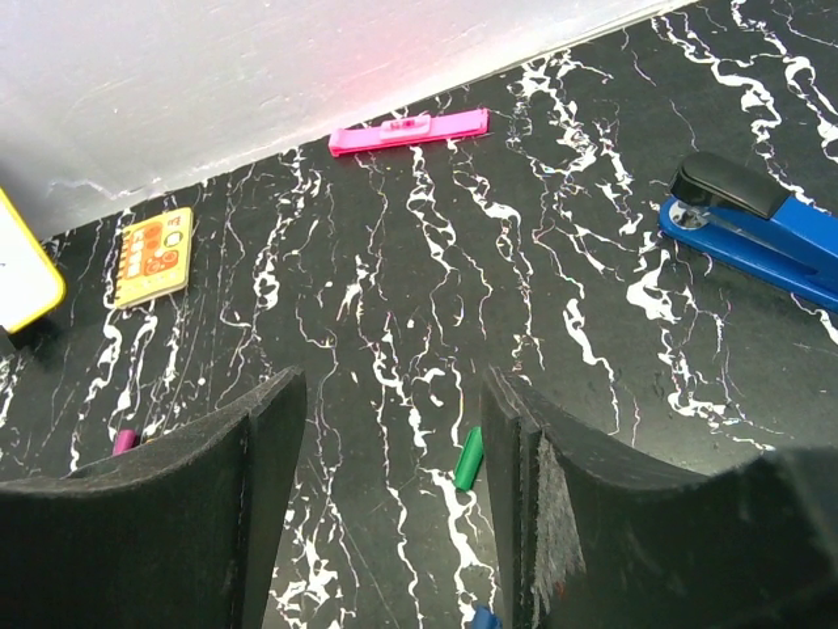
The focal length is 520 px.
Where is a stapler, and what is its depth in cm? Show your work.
Location: (726, 210)
Endpoints: (743, 271), (781, 186)
Size in the image = sqrt((781 - 743)^2 + (271 - 186)^2) = 93 px
Real size: about 5.7 cm
Distance = focal length * real size / size in the image = 520 * 5.7 / 93 = 31.9 cm
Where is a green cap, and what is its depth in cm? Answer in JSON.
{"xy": [466, 468], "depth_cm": 32.6}
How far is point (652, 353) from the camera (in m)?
0.335
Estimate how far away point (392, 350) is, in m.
0.395
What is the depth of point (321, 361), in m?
0.410
